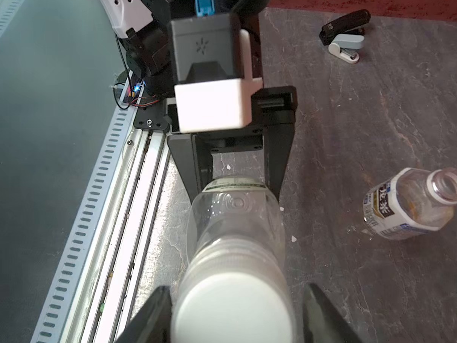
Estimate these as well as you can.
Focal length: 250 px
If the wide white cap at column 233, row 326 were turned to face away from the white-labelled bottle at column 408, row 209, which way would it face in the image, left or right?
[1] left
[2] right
[1]
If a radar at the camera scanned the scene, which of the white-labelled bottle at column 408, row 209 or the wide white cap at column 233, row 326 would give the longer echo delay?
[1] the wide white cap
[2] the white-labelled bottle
[2]
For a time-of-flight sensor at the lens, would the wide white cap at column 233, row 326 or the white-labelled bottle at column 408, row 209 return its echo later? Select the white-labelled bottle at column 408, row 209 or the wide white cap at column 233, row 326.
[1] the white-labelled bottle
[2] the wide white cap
[1]
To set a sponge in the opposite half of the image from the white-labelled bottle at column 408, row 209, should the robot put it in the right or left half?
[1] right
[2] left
[2]
